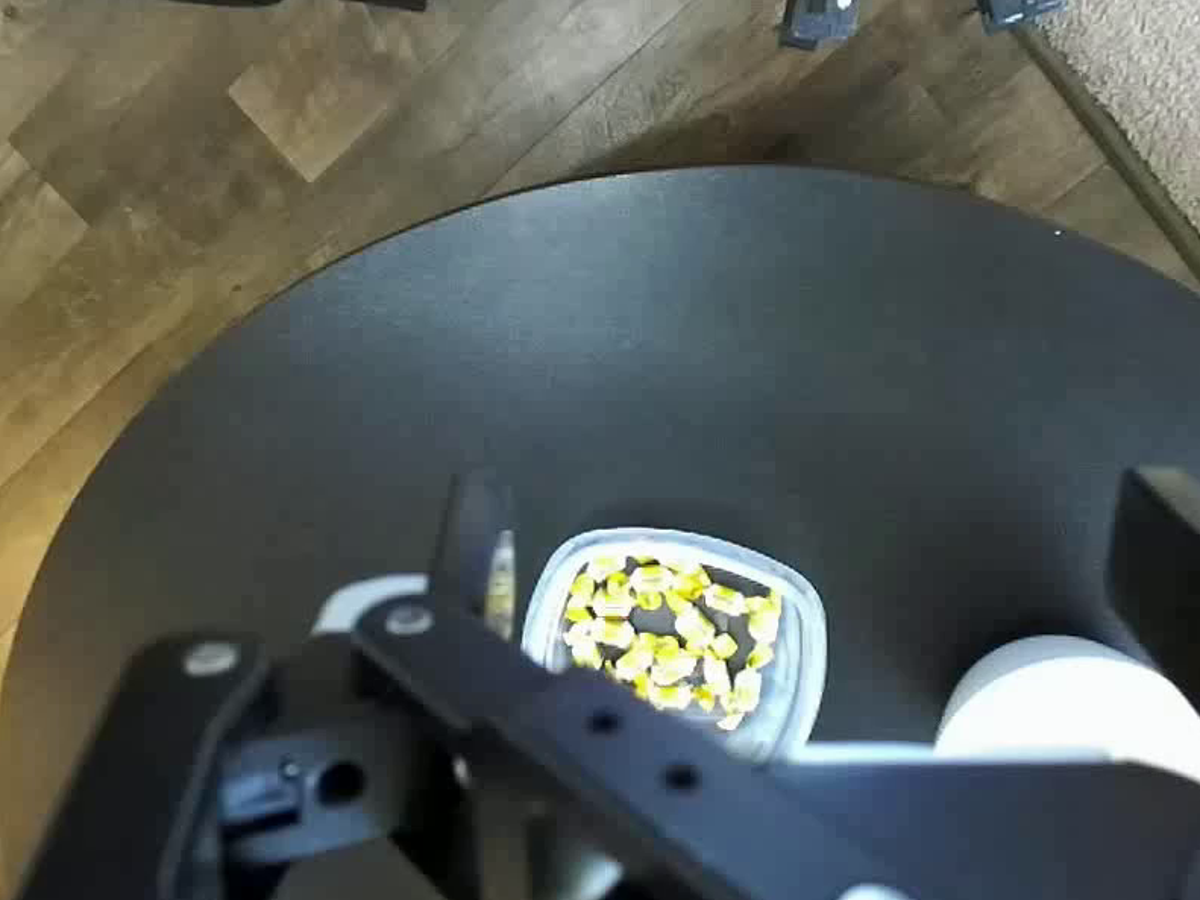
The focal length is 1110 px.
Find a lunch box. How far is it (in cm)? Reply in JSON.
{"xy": [803, 648], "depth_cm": 69.1}
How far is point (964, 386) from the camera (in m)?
0.643
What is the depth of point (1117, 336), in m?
0.623
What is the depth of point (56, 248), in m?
1.628
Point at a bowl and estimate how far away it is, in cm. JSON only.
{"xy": [1067, 709], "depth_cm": 65.0}
